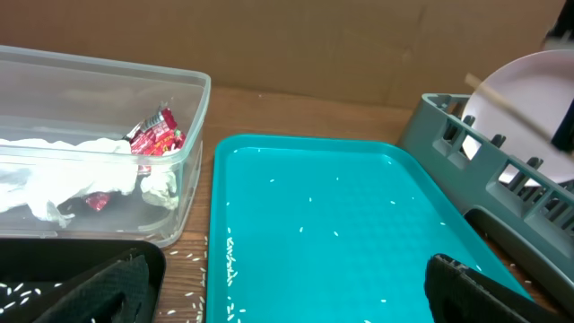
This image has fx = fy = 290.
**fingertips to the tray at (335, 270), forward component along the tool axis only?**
136 millimetres

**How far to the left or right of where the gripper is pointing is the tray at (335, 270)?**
47 millimetres right

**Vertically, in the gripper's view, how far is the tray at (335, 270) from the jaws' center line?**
145 millimetres down

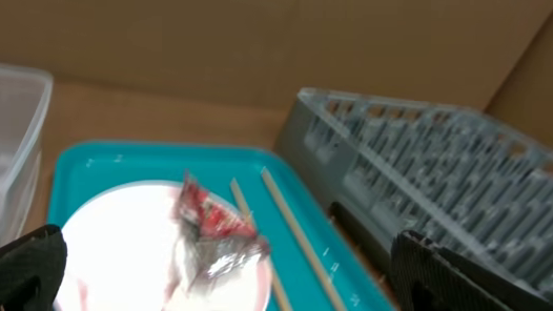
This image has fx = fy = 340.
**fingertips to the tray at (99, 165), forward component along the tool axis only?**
275 millimetres

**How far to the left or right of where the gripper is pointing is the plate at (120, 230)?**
106 millimetres left

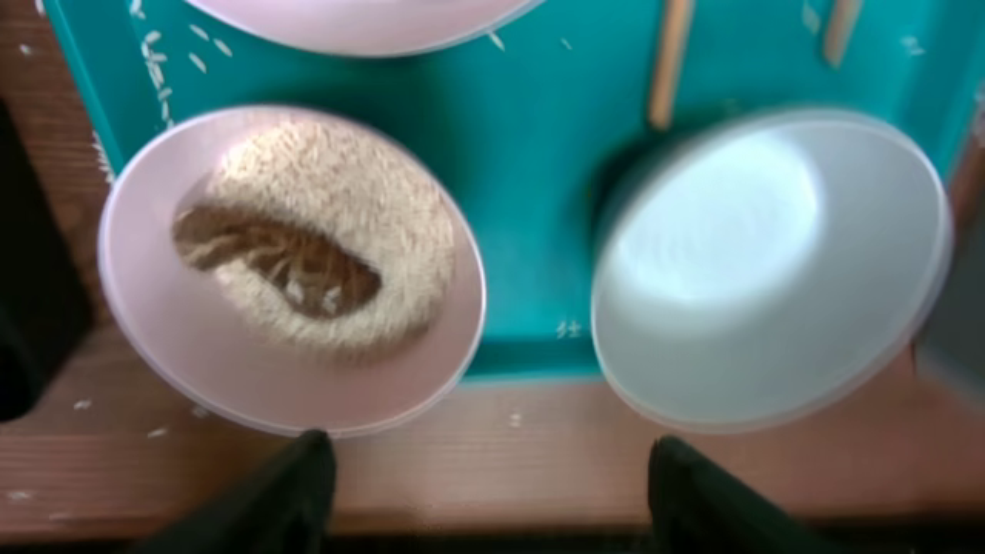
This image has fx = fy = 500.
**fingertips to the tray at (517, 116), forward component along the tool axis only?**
118 millimetres

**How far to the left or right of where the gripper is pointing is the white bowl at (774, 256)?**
119 millimetres right

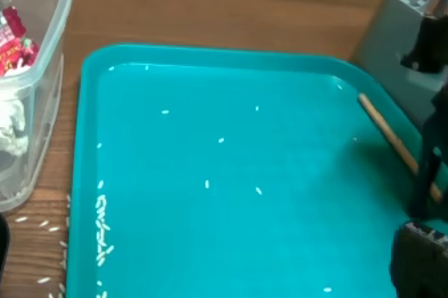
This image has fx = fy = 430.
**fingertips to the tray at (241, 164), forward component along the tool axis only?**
206 millimetres

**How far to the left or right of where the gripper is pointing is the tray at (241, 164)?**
42 millimetres right

